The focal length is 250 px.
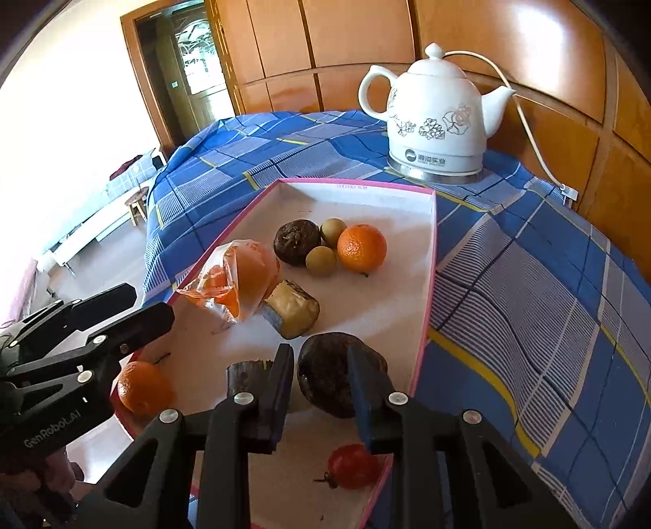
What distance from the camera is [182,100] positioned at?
8.827 feet

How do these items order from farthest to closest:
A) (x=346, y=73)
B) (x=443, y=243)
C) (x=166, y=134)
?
1. (x=166, y=134)
2. (x=346, y=73)
3. (x=443, y=243)

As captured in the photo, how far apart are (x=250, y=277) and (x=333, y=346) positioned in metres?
0.078

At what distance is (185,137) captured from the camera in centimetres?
313.5

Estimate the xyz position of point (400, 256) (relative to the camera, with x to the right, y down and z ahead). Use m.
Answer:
(0.069, -0.023, 0.207)

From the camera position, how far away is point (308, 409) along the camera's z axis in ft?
0.455

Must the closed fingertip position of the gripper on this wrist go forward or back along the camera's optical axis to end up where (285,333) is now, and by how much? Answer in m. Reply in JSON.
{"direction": "forward", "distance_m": 0.028}

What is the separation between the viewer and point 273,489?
10.7cm

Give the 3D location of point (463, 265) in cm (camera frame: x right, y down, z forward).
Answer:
(12.0, -1.6, 18.6)

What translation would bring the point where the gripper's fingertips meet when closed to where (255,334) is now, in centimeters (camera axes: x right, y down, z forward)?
(-4.9, 0.1, 5.1)

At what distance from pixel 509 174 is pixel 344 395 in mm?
427

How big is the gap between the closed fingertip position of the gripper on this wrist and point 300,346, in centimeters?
4.1

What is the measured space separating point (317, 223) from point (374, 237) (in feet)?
0.301

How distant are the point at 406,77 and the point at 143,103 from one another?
2605 millimetres

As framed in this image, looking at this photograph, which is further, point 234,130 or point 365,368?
point 234,130

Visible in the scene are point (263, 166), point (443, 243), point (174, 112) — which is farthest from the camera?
point (174, 112)

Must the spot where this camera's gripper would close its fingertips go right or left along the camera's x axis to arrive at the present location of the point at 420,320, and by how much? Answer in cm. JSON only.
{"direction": "right", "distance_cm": 6.9}

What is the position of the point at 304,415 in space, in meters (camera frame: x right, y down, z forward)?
(-0.010, 0.079, 0.136)

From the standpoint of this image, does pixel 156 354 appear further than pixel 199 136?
No

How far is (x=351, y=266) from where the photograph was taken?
19.3 centimetres

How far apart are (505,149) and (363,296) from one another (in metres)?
0.416

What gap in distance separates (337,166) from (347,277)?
0.757ft

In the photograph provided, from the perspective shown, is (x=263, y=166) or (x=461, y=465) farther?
(x=263, y=166)

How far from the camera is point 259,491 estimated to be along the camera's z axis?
10.6 cm

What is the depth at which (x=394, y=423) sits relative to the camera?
0.224 feet

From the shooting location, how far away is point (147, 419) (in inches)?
5.29

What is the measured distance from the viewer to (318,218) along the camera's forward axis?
0.264 metres
